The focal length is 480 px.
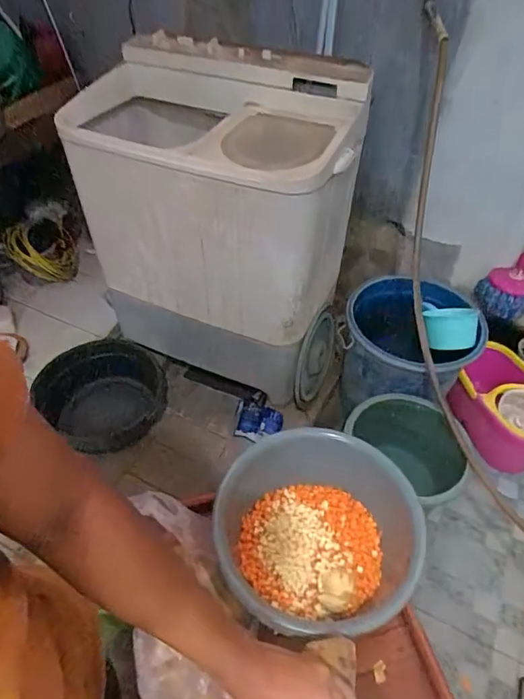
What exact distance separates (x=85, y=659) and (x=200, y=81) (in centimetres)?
115.0

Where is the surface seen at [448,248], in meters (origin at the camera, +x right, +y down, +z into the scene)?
(0.684, -0.370, 1.744)

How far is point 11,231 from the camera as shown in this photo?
1935 millimetres

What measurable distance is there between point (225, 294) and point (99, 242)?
0.397m

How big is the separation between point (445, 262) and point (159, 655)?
62.50 inches

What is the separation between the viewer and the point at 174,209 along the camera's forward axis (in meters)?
1.104

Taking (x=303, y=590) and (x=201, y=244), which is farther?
(x=201, y=244)

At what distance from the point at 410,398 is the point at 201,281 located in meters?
0.682

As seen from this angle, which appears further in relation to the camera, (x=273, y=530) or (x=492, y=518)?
(x=492, y=518)

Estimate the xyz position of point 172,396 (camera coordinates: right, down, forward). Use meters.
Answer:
(-0.311, 0.164, 1.641)

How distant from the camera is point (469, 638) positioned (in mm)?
1228

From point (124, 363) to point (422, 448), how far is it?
3.319 ft

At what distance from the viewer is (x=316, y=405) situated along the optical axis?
4.883 ft

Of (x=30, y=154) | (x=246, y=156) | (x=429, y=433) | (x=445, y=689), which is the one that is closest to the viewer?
(x=445, y=689)

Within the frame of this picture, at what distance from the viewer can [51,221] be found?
194.5 cm

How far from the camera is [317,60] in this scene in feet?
3.292

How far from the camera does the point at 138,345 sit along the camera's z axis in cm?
168.0

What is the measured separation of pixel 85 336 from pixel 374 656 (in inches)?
63.40

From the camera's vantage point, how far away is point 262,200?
3.371ft

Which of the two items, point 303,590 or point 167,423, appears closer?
point 303,590

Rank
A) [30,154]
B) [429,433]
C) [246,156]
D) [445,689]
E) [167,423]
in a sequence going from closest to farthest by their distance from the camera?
[445,689], [246,156], [429,433], [167,423], [30,154]

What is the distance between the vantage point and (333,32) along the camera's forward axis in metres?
1.310

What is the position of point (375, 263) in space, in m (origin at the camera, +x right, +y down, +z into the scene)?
(0.389, -0.294, 1.629)
